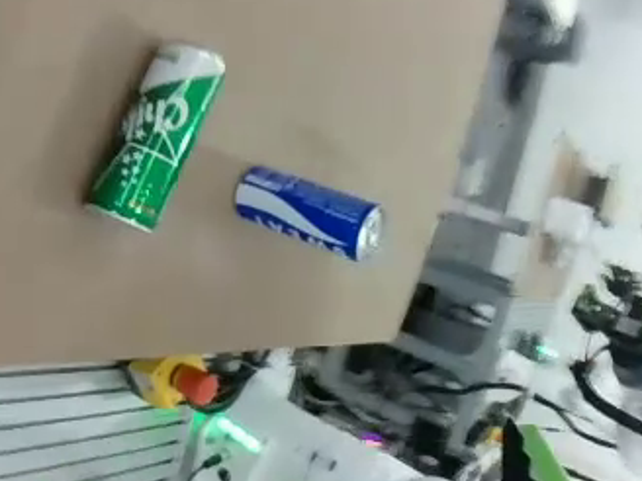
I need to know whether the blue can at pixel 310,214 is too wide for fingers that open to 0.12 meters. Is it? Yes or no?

No

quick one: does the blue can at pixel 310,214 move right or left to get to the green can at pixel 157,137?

left

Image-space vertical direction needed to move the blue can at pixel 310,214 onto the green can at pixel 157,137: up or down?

up

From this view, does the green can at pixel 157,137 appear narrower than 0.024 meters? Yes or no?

No

